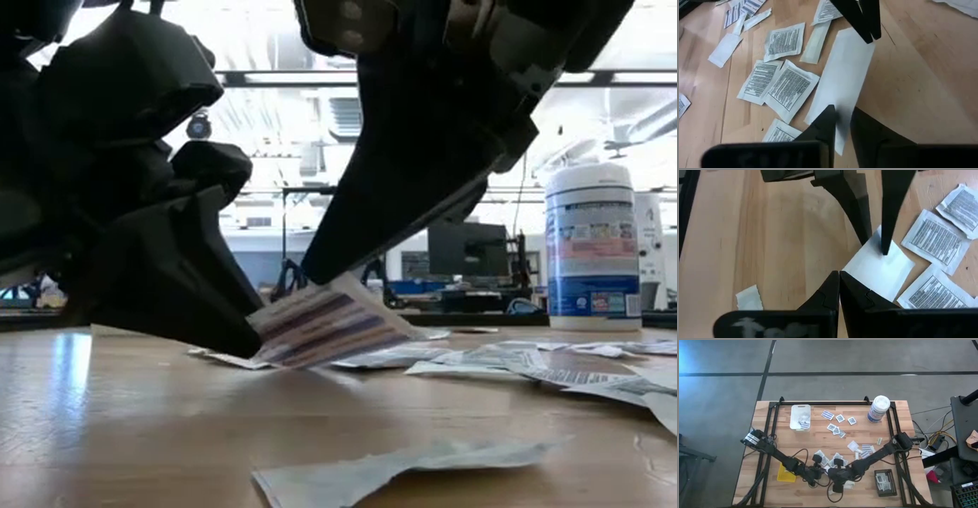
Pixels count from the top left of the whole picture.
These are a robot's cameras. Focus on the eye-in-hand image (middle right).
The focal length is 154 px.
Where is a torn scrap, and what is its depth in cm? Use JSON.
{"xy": [749, 298], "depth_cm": 14.8}
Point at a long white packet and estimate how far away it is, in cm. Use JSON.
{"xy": [884, 270], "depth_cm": 14.3}
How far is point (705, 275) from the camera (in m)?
0.157
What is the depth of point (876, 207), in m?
0.172
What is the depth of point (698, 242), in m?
0.170
